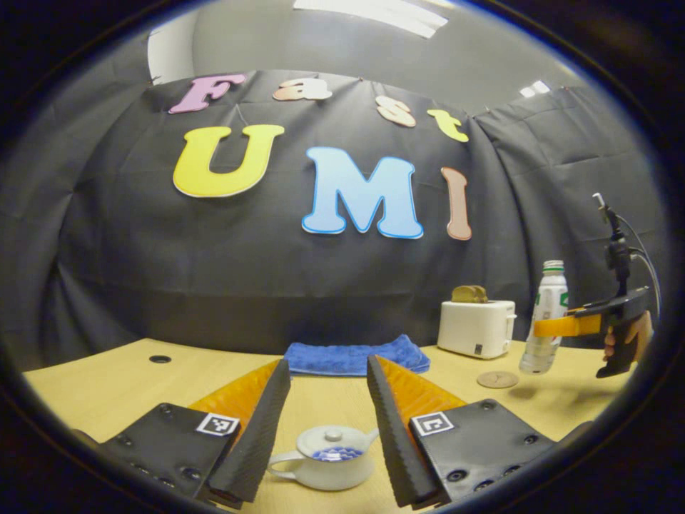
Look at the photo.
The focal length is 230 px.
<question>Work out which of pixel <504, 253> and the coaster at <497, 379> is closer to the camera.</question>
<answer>the coaster at <497, 379></answer>
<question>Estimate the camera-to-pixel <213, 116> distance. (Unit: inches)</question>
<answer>24.0 inches</answer>
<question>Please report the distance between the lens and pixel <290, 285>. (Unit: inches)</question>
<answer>23.1 inches</answer>
